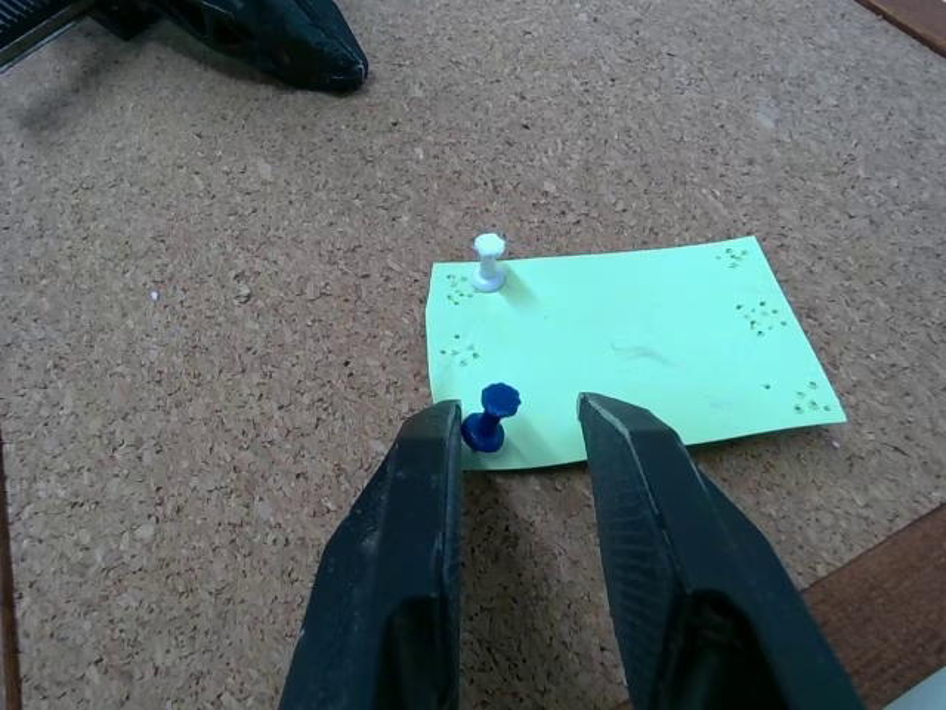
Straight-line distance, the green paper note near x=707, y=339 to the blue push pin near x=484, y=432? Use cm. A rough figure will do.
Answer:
5
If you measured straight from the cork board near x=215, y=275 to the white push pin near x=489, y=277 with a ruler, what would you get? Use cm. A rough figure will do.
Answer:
6
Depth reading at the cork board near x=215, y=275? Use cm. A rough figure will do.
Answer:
14
